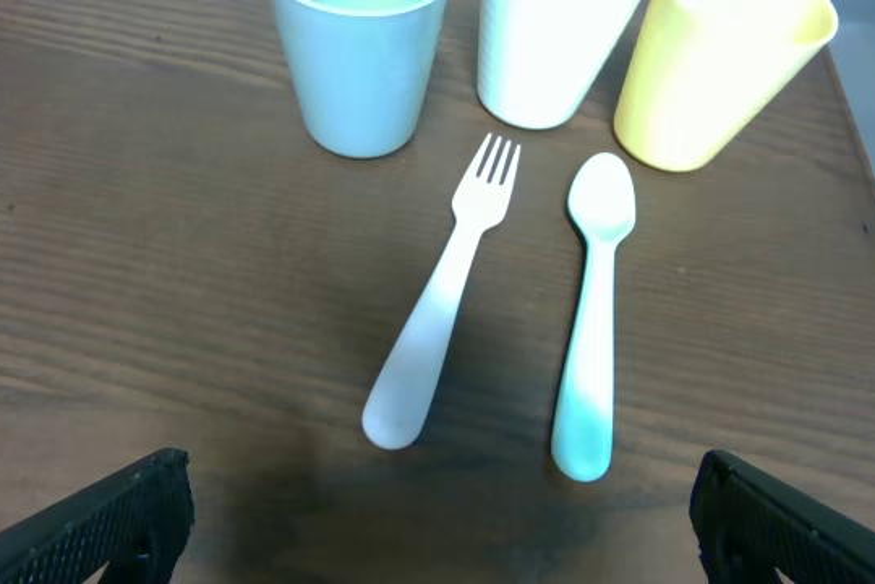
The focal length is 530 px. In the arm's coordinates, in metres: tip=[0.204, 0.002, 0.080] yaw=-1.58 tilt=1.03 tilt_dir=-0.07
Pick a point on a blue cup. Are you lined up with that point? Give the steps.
Blue cup: at (360, 42)
Where the gripper would land if lowered vertically: (399, 548)
Offset right in the image ≈ -0.026 m
Offset up in the image ≈ 0.162 m
Image right, in the arm's axes = (cos(yaw), sin(yaw)) = (cos(-1.58), sin(-1.58)) = (-0.009, -1.000)
Image up, in the arm's axes = (-sin(yaw), cos(yaw)) = (1.000, -0.009)
Move = offset right · image right + offset up · image up = -0.026 · (-0.009, -1.000) + 0.162 · (1.000, -0.009) = (0.162, 0.025) m
Goal = tip + move = (0.204, 0.002) + (0.162, 0.025) = (0.366, 0.027) m
Length of the move = √(0.162² + 0.025²) = 0.164 m
Lined up (within 0.02 m)? 0.164 ≥ 0.02, so no
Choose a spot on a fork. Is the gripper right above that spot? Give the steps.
Fork: at (396, 407)
Where the gripper would land if lowered vertically: (399, 548)
Offset right in the image ≈ -0.003 m
Offset up in the image ≈ 0.047 m
Image right, in the arm's axes = (cos(yaw), sin(yaw)) = (cos(-1.58), sin(-1.58)) = (-0.009, -1.000)
Image up, in the arm's axes = (-sin(yaw), cos(yaw)) = (1.000, -0.009)
Move = offset right · image right + offset up · image up = -0.003 · (-0.009, -1.000) + 0.047 · (1.000, -0.009) = (0.047, 0.003) m
Goal = tip + move = (0.204, 0.002) + (0.047, 0.003) = (0.251, 0.005) m
Length of the move = √(0.047² + 0.003²) = 0.047 m
Lined up (within 0.02 m)? 0.047 ≥ 0.02, so no
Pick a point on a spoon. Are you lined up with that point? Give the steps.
Spoon: at (601, 200)
Where the gripper would land if lowered vertically: (399, 548)
Offset right in the image ≈ 0.090 m
Offset up in the image ≈ 0.153 m
Image right, in the arm's axes = (cos(yaw), sin(yaw)) = (cos(-1.58), sin(-1.58)) = (-0.009, -1.000)
Image up, in the arm's axes = (-sin(yaw), cos(yaw)) = (1.000, -0.009)
Move = offset right · image right + offset up · image up = 0.090 · (-0.009, -1.000) + 0.153 · (1.000, -0.009) = (0.152, -0.091) m
Goal = tip + move = (0.204, 0.002) + (0.152, -0.091) = (0.356, -0.089) m
Length of the move = √(0.152² + (-0.091)²) = 0.177 m
Lined up (within 0.02 m)? 0.177 ≥ 0.02, so no
